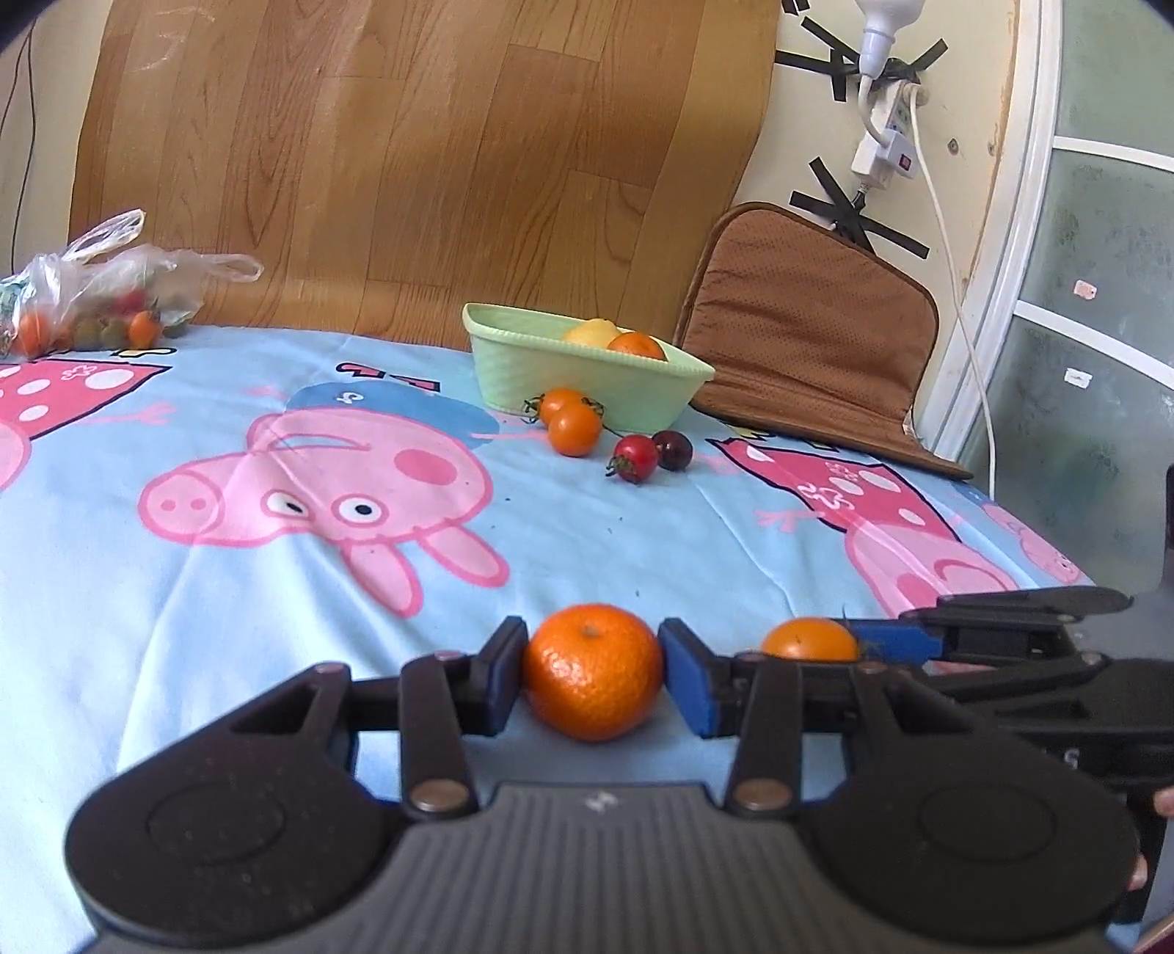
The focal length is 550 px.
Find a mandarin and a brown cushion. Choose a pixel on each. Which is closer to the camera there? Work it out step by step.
Mandarin: at (593, 681), depth ≈ 13.0 cm
Brown cushion: at (808, 331), depth ≈ 58.8 cm
Depths: 13.0 < 58.8
Closer to the camera: mandarin
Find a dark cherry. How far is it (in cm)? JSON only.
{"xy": [673, 448], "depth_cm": 31.8}
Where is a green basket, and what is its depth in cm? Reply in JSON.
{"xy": [588, 375], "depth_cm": 33.3}
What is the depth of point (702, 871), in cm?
4.5
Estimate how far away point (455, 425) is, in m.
0.307
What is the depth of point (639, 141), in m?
0.449
